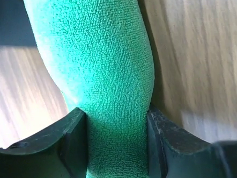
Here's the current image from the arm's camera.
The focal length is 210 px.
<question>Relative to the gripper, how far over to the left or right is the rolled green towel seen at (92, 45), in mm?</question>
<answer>left: 12 millimeters</answer>
